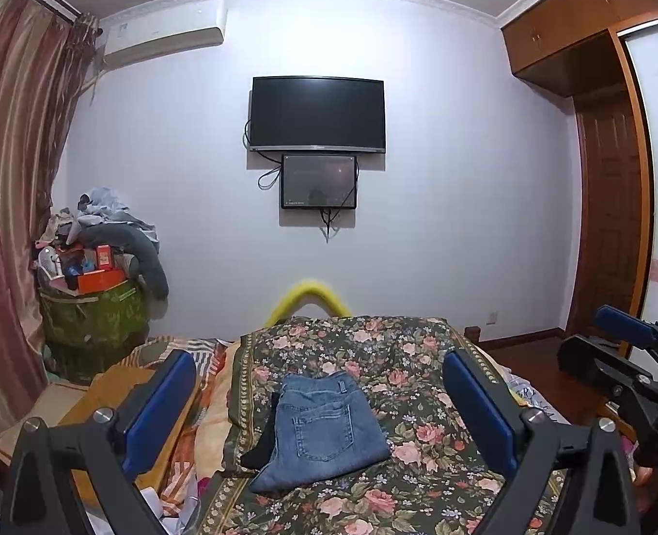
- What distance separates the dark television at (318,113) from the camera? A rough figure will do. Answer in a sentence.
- The depth is 5 feet.
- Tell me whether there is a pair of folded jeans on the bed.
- Yes, there is.
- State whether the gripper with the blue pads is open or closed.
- It is open.
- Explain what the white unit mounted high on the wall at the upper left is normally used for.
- It is an air conditioner, normally used to cool the air in a room.
